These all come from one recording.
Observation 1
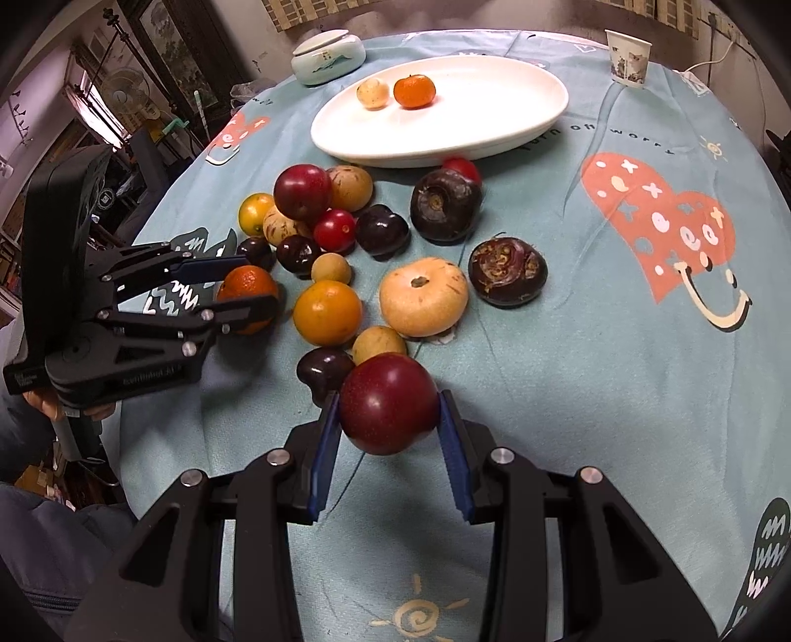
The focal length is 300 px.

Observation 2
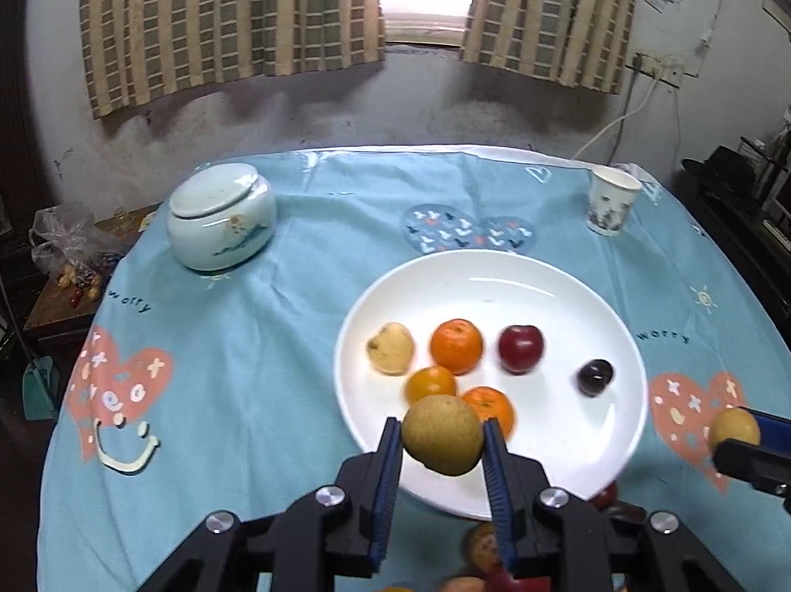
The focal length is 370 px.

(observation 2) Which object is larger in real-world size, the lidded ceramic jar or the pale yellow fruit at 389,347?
lidded ceramic jar
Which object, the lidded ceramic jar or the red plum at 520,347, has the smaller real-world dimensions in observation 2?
red plum
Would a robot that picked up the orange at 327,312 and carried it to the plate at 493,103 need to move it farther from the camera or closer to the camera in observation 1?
farther
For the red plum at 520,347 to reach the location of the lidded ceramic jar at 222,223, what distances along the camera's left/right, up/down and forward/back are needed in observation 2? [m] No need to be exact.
left: 0.28; up: 0.12; forward: 0.03
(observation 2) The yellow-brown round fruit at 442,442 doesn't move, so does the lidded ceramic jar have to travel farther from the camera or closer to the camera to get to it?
closer
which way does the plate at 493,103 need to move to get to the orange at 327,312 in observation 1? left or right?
left
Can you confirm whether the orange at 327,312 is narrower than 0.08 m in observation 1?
Yes
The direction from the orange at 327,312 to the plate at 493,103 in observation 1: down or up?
up
